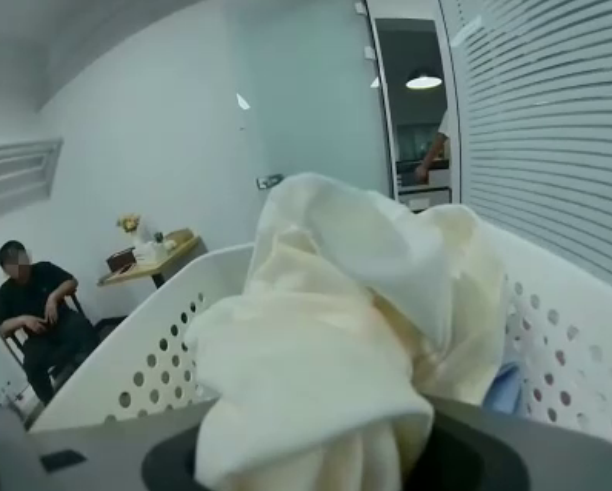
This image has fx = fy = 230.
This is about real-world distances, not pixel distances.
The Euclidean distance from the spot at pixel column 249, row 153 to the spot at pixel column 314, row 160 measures 1.5 ft.
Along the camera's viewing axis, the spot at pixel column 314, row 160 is 5.1 ft out.
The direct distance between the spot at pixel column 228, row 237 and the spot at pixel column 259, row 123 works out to 2.8 ft.
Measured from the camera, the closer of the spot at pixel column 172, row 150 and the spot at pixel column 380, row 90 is the spot at pixel column 380, row 90.
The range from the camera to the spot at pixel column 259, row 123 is 4.9 ft.
